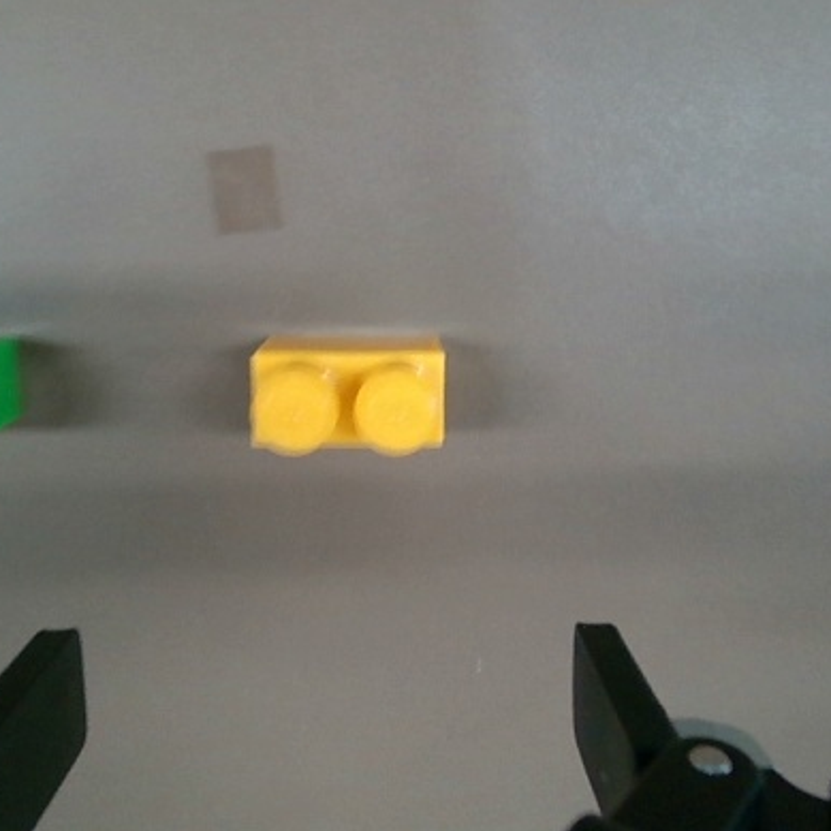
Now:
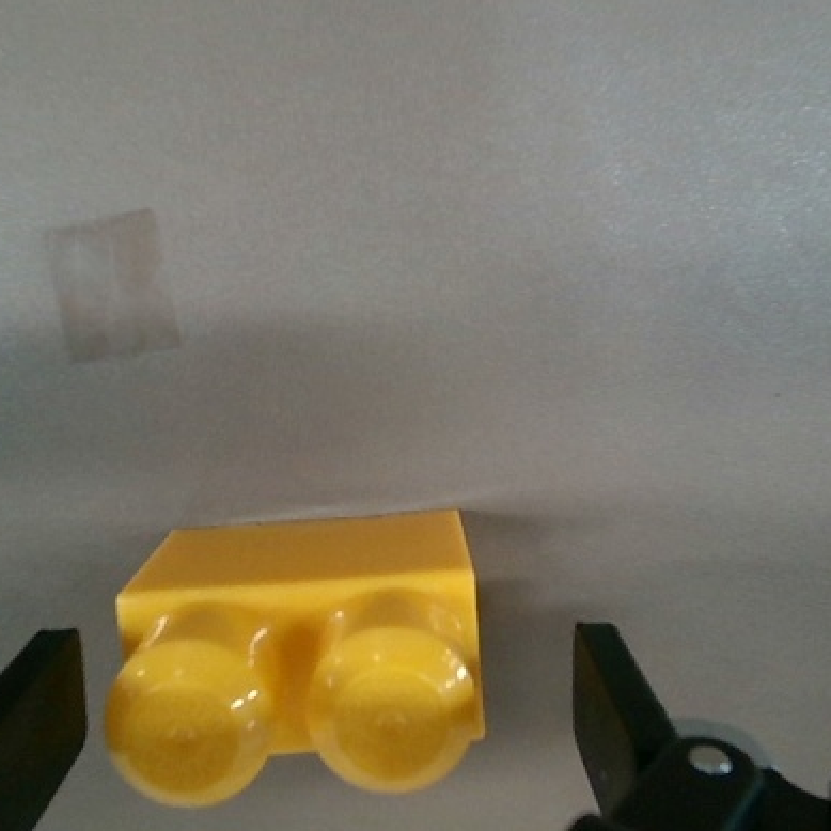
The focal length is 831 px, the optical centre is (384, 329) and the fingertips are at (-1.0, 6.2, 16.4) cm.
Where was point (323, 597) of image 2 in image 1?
[362, 361]
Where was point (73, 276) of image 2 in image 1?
[222, 181]
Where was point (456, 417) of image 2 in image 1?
[441, 281]
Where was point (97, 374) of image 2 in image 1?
[234, 240]
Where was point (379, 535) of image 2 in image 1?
[391, 342]
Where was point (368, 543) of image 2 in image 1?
[385, 344]
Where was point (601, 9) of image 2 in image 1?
[544, 46]
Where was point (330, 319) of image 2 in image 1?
[371, 218]
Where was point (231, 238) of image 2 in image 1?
[317, 166]
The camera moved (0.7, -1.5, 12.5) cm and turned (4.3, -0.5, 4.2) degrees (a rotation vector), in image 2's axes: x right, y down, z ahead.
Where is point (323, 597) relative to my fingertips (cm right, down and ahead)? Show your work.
In image 1: (362, 361)
Lens distortion: small
Corrected for the turn = (362, 361) rotated by (-4.3, 0.5, -4.2) degrees = (374, 425)
Disparity in y = 425 - 597 = -172 px
Pixels from centre = 425 - 329 = 96 px
Depth = (focal length * move down - pixels from centre * move ahead) / disparity = (831 * (-1.5) - 96 * 12.5) / (-172) = (-1246.5 - 1200) / (-172) = -2446.5 / (-172) = 14.2 cm
Right of the camera = (x - centre x) * depth / focal length = (323 - 384) * 14.2 / 831 = -1.0 cm
Down from the camera = (y - centre y) * depth / focal length = (597 - 329) * 14.2 / 831 = 4.6 cm
From the fingertips = (right, down, depth) - fingertips = (-1.0, 4.6, 14.2) - (-1.0, 6.2, 16.4) = (0.0, -1.6, -2.2) cm
Would the fingertips close on that exact spot? no
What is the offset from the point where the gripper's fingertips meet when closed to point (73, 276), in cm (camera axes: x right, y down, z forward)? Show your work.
In image 1: (222, 181)
Lens distortion: small
Corrected for the turn = (222, 181) rotated by (-4.3, 0.5, -4.2) degrees = (223, 257)
Disparity in x = 223 - 73 = 150 px
Pixels from centre = 223 - 384 = -161 px
Depth = (focal length * move right - pixels from centre * move ahead) / disparity = (831 * 0.7 - (-161) * 12.5) / 150 = (581.7 - (-2012.5)) / 150 = 2594.2 / 150 = 17.3 cm
Right of the camera = (x - centre x) * depth / focal length = (73 - 384) * 17.3 / 831 = -6.5 cm
Down from the camera = (y - centre y) * depth / focal length = (276 - 329) * 17.3 / 831 = -1.1 cm
From the fingertips = (right, down, depth) - fingertips = (-6.5, -1.1, 17.3) - (-1.0, 6.2, 16.4) = (-5.5, -7.3, 0.9) cm
Would the fingertips close on that exact spot? no
